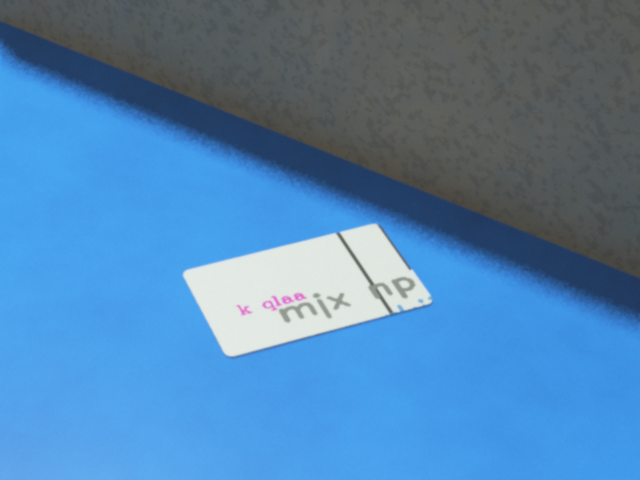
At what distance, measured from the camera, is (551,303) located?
61.4 cm

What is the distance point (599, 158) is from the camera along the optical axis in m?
0.61

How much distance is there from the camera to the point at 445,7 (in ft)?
2.00

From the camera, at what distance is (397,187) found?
2.204ft

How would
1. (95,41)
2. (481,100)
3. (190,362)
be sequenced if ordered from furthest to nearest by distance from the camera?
(95,41), (481,100), (190,362)

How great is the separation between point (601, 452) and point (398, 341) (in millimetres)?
89

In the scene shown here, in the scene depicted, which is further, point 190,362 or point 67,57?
point 67,57

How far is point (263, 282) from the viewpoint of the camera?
62.0 centimetres

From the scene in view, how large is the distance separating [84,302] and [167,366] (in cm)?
5.0

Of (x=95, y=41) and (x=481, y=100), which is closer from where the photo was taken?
(x=481, y=100)

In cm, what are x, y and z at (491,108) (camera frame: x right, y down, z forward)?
(6.8, -5.2, 62.4)

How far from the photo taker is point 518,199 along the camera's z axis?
641 mm

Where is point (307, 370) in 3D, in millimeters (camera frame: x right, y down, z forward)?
(-5, 48, 583)

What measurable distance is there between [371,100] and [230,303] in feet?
0.37

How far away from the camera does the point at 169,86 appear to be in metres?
0.73

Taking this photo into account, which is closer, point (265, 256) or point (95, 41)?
point (265, 256)

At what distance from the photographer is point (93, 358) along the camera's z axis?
58.6cm

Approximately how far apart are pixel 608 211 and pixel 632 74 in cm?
6.4

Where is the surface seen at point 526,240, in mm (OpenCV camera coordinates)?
(85, 0, 644)

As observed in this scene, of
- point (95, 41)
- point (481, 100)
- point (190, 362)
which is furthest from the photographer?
point (95, 41)

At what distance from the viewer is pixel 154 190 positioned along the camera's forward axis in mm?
668

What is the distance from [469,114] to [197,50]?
0.14 metres

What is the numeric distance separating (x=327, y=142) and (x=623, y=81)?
15.3 centimetres
